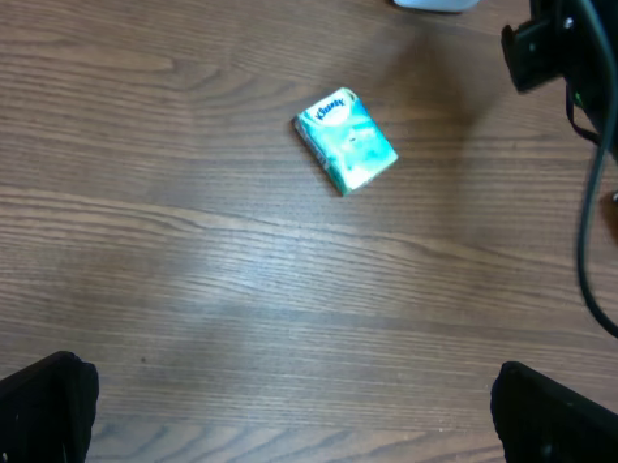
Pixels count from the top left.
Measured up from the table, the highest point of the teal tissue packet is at 2.9 centimeters.
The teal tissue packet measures 5.3 centimeters across.
